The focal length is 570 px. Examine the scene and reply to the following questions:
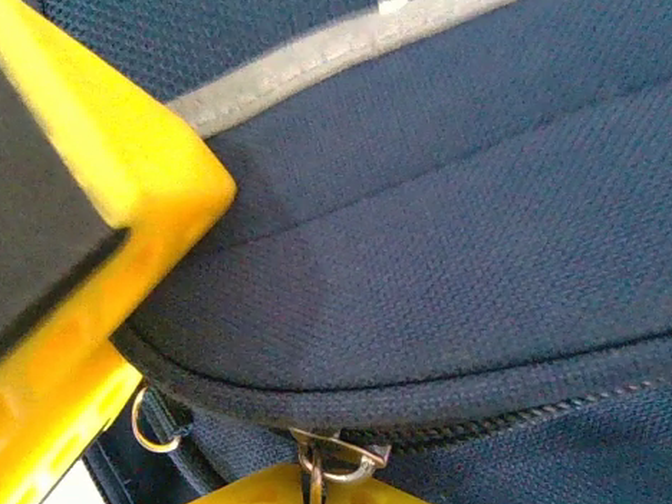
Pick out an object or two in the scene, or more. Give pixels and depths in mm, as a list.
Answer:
- backpack [494,221]: 81 mm

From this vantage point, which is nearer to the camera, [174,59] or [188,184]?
[188,184]

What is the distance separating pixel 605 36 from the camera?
8.3 centimetres

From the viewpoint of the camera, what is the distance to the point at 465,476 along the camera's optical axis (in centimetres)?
10.5

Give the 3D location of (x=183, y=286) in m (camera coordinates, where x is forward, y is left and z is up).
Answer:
(0.085, 0.023, -0.005)

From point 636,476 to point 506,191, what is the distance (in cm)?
6.6

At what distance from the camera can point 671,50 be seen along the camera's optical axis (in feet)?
0.27

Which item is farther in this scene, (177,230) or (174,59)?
(174,59)

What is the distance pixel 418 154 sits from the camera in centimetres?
8.5

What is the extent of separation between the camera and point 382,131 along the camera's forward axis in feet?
0.28

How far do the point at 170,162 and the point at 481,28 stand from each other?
5.4cm

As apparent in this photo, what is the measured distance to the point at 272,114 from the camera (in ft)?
0.29

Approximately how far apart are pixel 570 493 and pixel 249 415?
0.223 feet

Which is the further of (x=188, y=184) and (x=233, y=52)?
(x=233, y=52)

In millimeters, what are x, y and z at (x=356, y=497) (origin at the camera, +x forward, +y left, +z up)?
(78, -3, -35)

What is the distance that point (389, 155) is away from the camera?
86 millimetres

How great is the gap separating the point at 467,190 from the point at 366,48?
27 millimetres

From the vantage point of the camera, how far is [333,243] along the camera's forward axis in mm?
85
